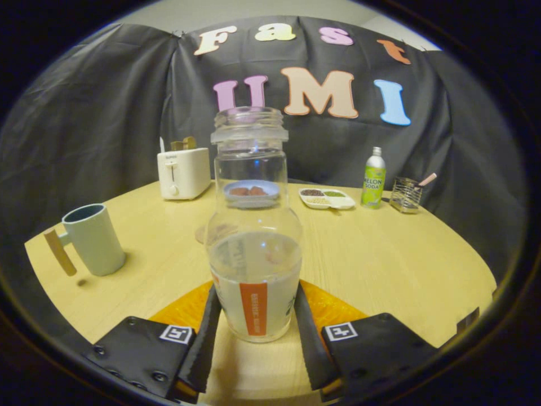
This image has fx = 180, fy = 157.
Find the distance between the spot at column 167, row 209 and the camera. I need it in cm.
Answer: It's about 46.1 cm away.
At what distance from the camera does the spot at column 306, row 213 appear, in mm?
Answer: I'd say 435 mm.
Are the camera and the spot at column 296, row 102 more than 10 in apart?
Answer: Yes.
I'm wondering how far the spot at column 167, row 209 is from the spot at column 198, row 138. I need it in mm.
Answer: I'd say 684 mm.
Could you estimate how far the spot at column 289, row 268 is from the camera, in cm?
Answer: Looks like 9.6 cm.
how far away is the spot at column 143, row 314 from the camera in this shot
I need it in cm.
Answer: Close to 13.6 cm.
